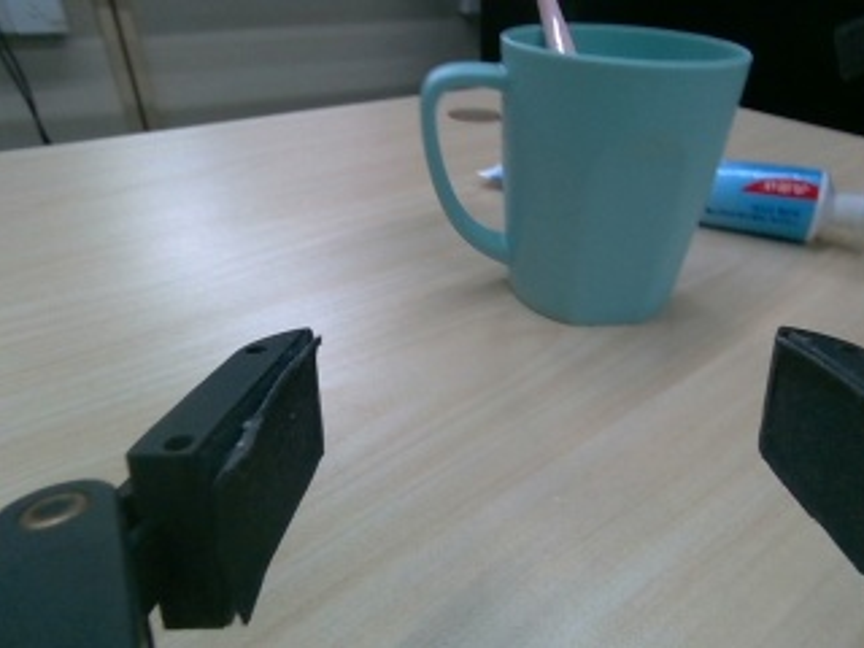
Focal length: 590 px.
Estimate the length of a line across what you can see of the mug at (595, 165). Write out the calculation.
True size ≈ 10.7 cm
Endpoints: (423, 111), (704, 200)
Size in the image = √((704 - 423)² + (200 - 111)²) = 295 px
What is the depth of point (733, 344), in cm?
23.1
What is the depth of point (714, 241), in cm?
31.1
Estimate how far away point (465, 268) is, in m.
0.273
